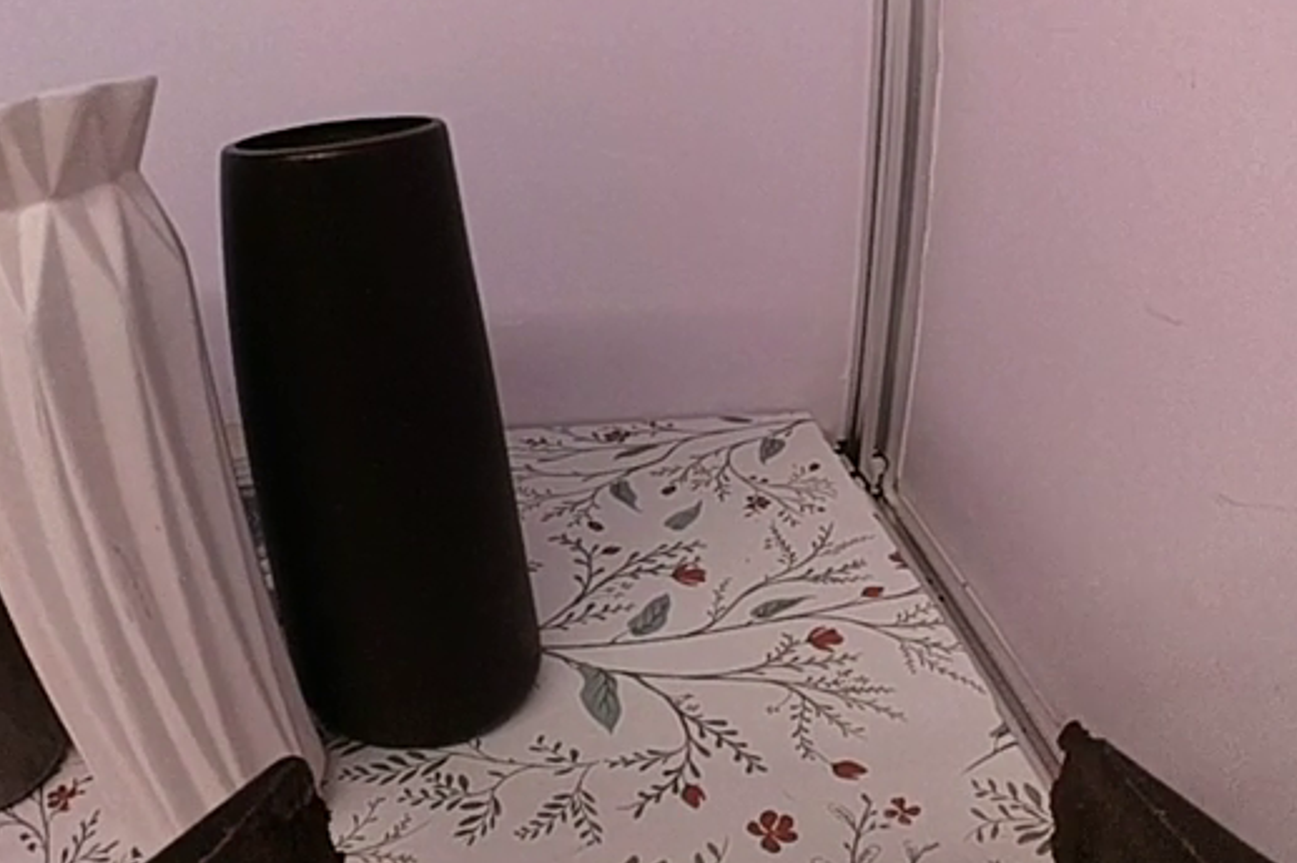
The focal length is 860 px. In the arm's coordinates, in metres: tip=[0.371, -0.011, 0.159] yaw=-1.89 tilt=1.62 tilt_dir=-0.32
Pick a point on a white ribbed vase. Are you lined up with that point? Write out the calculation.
White ribbed vase: pixel (61, 337)
Where the gripper would land if lowered vertically: below the image
Gap right in the image ≈ -0.137 m
Gap up in the image ≈ 0.081 m
Image right, in the arm's axes = (cos(yaw), sin(yaw)) = (cos(-1.89), sin(-1.89)) = (-0.314, -0.949)
Image up, in the arm's axes = (-sin(yaw), cos(yaw)) = (0.949, -0.314)
Move = gap right * image right + gap up * image up = -0.137 * (-0.314, -0.949) + 0.081 * (0.949, -0.314) = (0.120, 0.105) m
Goal = tip + move = (0.371, -0.011) + (0.120, 0.105) = (0.491, 0.094) m
Length of the move = sqrt(0.120^2 + 0.105^2) = 0.159 m
Lined up (within 0.02 m)? 0.159 >= 0.02, so no
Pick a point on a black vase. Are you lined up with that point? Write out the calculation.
Black vase: pixel (367, 390)
Where the gripper would land if lowered vertically: below the image
Gap right in the image ≈ -0.090 m
Gap up in the image ≈ 0.151 m
Image right, in the arm's axes = (cos(yaw), sin(yaw)) = (cos(-1.89), sin(-1.89)) = (-0.314, -0.949)
Image up, in the arm's axes = (-sin(yaw), cos(yaw)) = (0.949, -0.314)
Move = gap right * image right + gap up * image up = -0.090 * (-0.314, -0.949) + 0.151 * (0.949, -0.314) = (0.172, 0.038) m
Goal = tip + move = (0.371, -0.011) + (0.172, 0.038) = (0.543, 0.027) m
Length of the move = sqrt(0.172^2 + 0.038^2) = 0.176 m
Lined up (within 0.02 m)? 0.176 >= 0.02, so no
